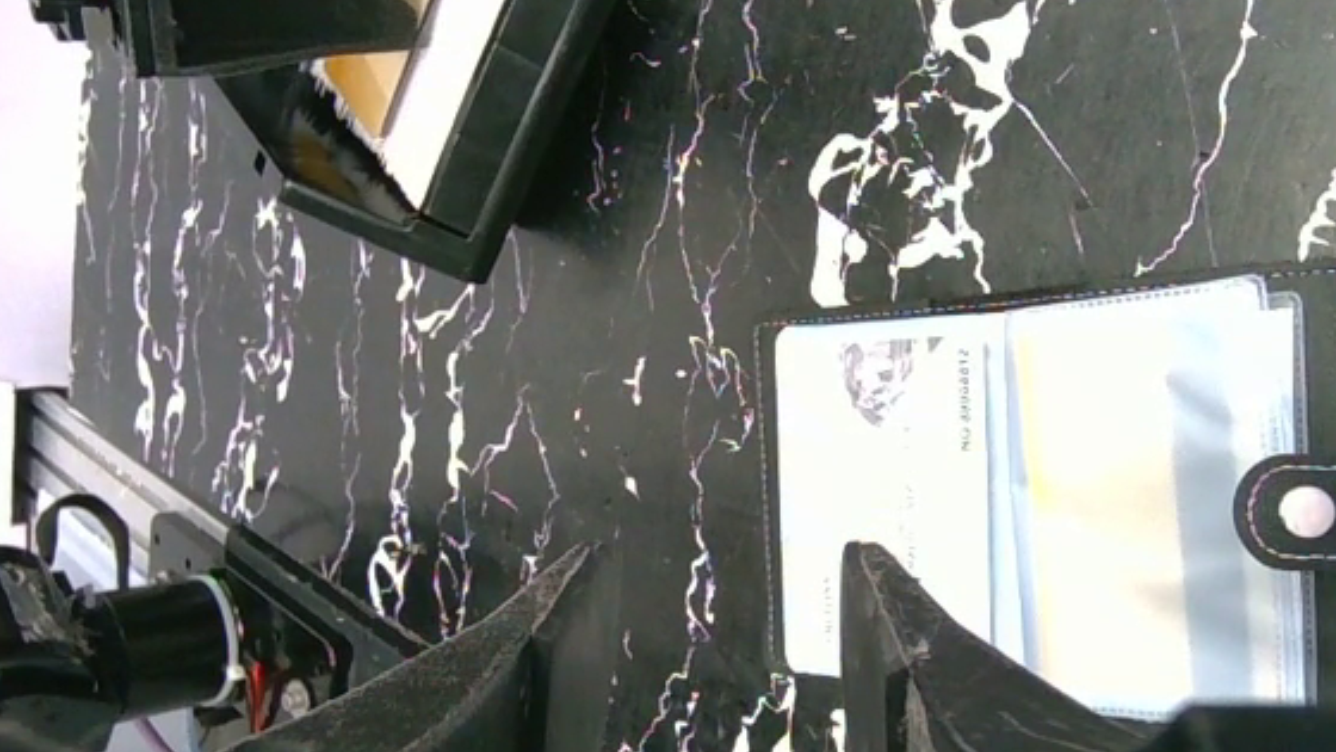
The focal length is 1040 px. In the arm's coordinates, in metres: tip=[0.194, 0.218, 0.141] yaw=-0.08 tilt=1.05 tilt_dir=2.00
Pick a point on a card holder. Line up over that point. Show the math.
Card holder: at (1227, 600)
Spot straight below the gripper: (1065, 510)
Error right in the image ~ 0.035 m
Error up in the image ~ -0.017 m
Image right, in the arm's axes = (cos(yaw), sin(yaw)) = (cos(-0.08), sin(-0.08)) = (0.997, -0.080)
Image up, in the arm's axes = (-sin(yaw), cos(yaw)) = (0.080, 0.997)
Move = error right * image right + error up * image up = 0.035 * (0.997, -0.080) + (-0.017) * (0.080, 0.997) = (0.034, -0.020) m
New position = tip + move = (0.194, 0.218) + (0.034, -0.020) = (0.228, 0.198) m
Length of the move = sqrt(0.034**2 + (-0.020)**2) = 0.039 m
Lined up to begin with (within 0.02 m)? 0.039 >= 0.02, so no
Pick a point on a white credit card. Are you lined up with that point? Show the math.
White credit card: at (883, 481)
Spot straight below the gripper: (1065, 510)
Error right in the image ~ -0.050 m
Error up in the image ~ 0.006 m
Image right, in the arm's axes = (cos(yaw), sin(yaw)) = (cos(-0.08), sin(-0.08)) = (0.997, -0.080)
Image up, in the arm's axes = (-sin(yaw), cos(yaw)) = (0.080, 0.997)
Move = error right * image right + error up * image up = -0.050 * (0.997, -0.080) + 0.006 * (0.080, 0.997) = (-0.049, 0.010) m
New position = tip + move = (0.194, 0.218) + (-0.049, 0.010) = (0.145, 0.228) m
Length of the move = sqrt((-0.049)**2 + 0.010**2) = 0.050 m
Lined up (within 0.02 m)? 0.050 >= 0.02, so no
